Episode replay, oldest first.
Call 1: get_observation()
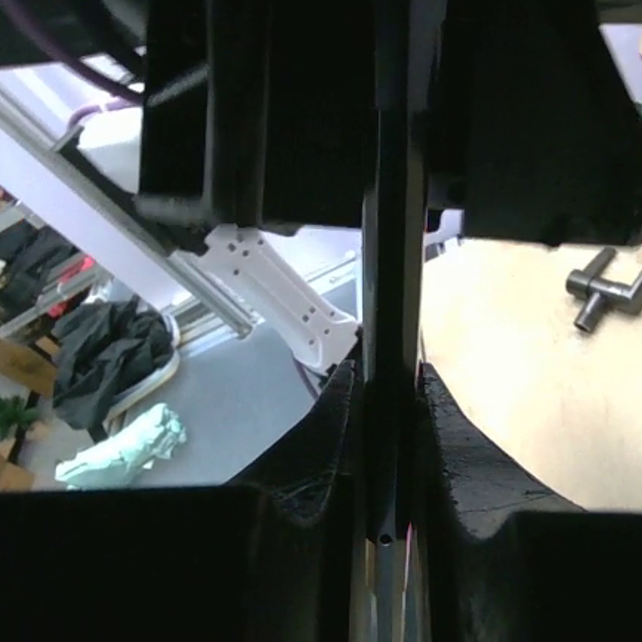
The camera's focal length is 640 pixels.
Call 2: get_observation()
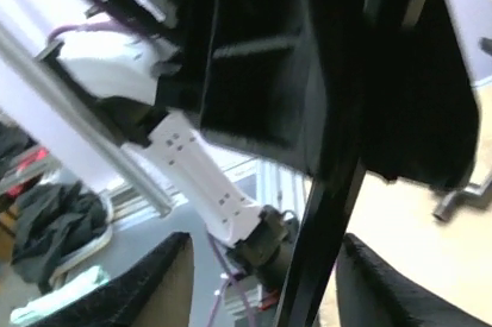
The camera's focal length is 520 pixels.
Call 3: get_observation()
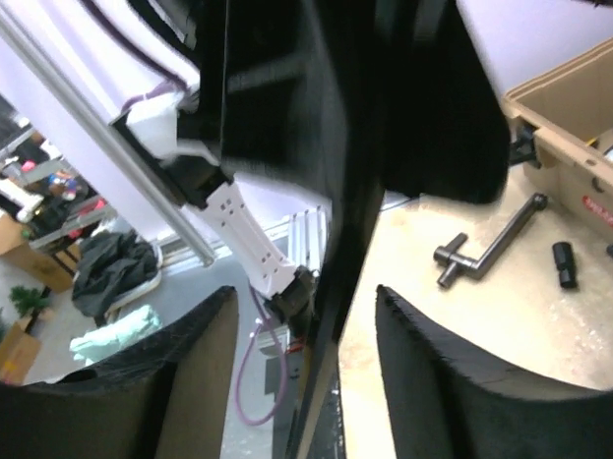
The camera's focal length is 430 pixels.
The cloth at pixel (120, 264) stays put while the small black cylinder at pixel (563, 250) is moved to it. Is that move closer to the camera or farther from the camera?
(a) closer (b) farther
(b)
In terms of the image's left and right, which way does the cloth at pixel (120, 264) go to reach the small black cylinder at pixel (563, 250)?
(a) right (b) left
(a)
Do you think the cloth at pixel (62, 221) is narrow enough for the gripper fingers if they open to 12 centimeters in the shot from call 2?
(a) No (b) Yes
(a)
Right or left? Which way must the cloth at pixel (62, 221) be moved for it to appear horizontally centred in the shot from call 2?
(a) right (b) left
(a)
